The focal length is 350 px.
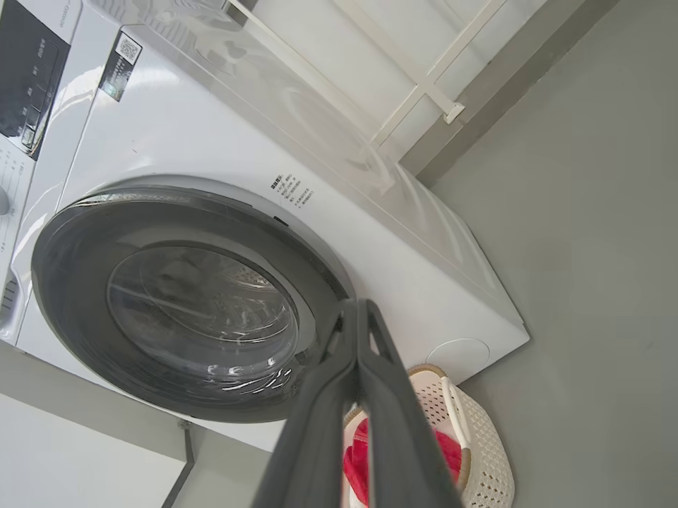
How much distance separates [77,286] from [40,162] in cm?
16.5

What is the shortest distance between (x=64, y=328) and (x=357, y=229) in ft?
1.447

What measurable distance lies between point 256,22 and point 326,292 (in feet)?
3.278

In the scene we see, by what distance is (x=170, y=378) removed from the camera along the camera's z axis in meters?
0.593

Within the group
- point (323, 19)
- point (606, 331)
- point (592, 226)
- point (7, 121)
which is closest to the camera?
point (7, 121)

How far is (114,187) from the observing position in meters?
0.393

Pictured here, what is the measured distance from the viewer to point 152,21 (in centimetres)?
38.2

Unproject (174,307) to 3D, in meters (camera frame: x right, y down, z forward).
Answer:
(-0.263, 0.085, 0.557)

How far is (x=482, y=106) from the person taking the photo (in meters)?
1.064

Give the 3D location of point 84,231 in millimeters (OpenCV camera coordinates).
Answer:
(-303, -26, 410)

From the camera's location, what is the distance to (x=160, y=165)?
1.331 ft

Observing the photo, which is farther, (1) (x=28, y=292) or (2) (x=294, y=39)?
(2) (x=294, y=39)

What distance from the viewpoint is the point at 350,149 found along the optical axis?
0.561m

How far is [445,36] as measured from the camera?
107.0 centimetres

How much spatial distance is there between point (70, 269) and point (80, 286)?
3.1cm

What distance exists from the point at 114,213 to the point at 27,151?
0.123 metres

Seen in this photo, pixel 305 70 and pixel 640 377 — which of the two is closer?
pixel 640 377

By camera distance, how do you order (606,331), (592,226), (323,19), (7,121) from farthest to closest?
(323,19), (592,226), (606,331), (7,121)

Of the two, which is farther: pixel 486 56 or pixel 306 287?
pixel 486 56

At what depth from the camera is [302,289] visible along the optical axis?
0.433 meters

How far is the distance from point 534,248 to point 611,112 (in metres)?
0.328

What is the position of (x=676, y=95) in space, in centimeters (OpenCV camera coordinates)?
(59.4, -27.9, 57.2)

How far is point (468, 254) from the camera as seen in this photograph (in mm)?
616
